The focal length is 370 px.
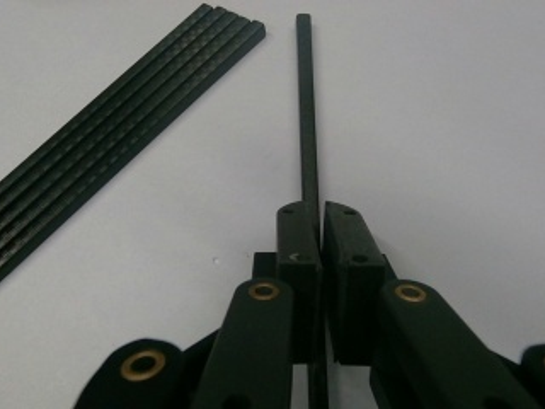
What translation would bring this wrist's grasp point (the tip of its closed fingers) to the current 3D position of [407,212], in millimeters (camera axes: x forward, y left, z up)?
(8, -33, 4)

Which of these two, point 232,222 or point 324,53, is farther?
point 324,53

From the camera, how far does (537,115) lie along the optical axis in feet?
0.433

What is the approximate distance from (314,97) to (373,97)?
0.023m

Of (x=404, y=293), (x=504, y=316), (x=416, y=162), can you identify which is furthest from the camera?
(x=416, y=162)

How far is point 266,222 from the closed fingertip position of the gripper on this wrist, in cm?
1.6

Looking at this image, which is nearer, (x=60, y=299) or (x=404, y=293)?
(x=404, y=293)

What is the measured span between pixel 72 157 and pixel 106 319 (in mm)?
61

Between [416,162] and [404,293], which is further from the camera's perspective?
[416,162]

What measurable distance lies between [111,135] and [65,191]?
0.086ft

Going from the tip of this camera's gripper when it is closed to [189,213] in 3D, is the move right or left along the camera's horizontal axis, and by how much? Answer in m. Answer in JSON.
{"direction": "left", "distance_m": 0.039}

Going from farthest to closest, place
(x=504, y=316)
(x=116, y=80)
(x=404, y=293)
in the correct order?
1. (x=116, y=80)
2. (x=504, y=316)
3. (x=404, y=293)

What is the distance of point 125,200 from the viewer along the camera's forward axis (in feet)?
0.429

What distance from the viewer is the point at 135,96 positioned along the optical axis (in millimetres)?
146

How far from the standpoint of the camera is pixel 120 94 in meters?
0.147

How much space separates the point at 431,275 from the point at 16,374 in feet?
0.413

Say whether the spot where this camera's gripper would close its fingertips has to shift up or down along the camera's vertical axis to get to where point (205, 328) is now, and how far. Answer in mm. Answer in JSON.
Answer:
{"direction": "down", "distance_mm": 30}

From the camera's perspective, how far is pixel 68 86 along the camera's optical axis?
0.157 metres

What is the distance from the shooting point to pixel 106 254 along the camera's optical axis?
12.2cm

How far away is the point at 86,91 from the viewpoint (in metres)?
0.155

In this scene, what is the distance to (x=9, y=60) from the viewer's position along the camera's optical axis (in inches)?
6.58

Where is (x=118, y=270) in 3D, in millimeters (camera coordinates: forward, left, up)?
(120, 50, -21)

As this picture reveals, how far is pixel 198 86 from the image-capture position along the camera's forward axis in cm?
14.6

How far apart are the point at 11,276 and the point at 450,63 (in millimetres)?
177

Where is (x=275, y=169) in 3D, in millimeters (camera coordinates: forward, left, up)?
(131, -1, 12)

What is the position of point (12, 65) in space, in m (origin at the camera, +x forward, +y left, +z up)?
(0.165, 0.115, 0.062)
